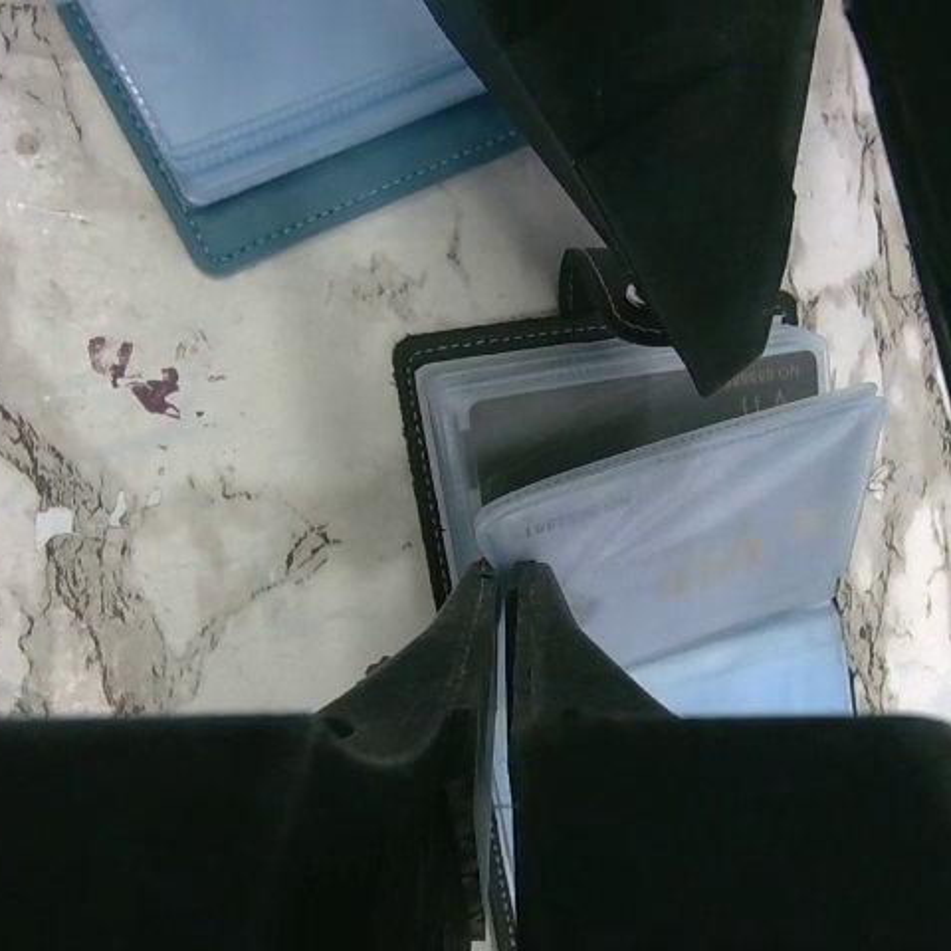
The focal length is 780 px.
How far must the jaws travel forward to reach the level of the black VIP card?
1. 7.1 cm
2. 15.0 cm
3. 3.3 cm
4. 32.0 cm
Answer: 3
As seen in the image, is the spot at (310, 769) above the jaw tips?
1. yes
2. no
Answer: 2
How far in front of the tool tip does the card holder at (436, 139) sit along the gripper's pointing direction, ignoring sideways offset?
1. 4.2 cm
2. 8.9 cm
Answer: 2
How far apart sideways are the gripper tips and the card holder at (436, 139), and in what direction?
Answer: left: 1.8 cm
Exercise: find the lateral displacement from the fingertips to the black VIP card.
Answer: right: 0.2 cm
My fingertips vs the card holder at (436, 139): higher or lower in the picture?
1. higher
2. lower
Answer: 2
